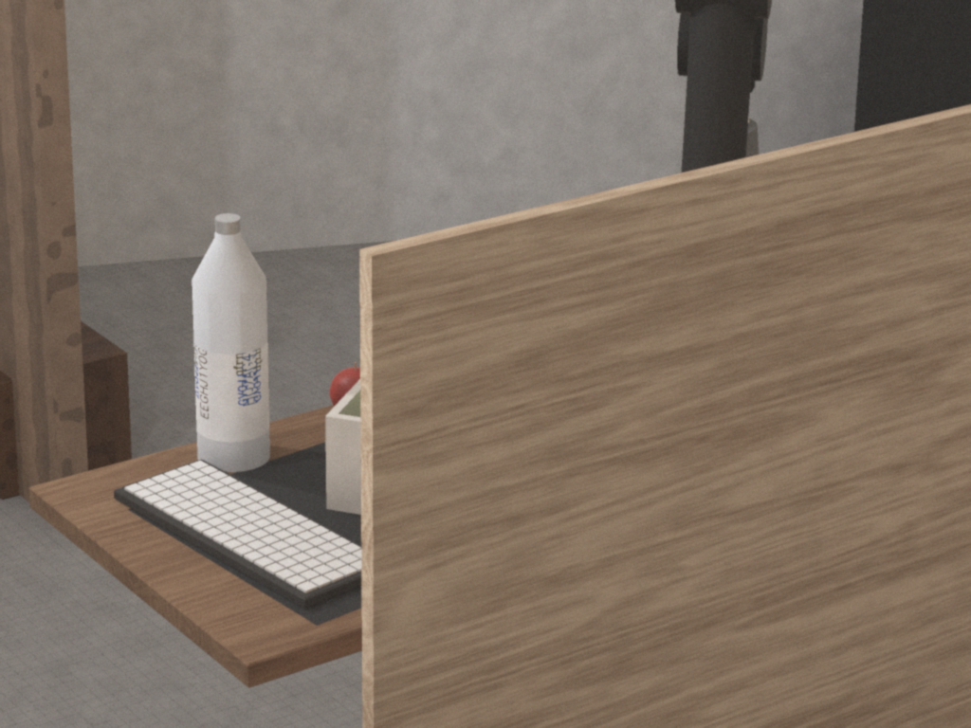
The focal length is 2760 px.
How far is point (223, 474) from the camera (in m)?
3.29
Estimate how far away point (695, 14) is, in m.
3.28
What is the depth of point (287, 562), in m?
3.09
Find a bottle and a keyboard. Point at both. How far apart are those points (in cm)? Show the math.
Bottle: pixel (230, 353), depth: about 327.3 cm
Keyboard: pixel (249, 532), depth: about 315.5 cm
Offset in the image plane: about 20.8 cm
Depth offset = 327.3 - 315.5 = 11.8 cm
Distance = sqrt(offset in the image plane^2 + depth offset^2) = sqrt(20.8^2 + 11.8^2) = 23.9 cm
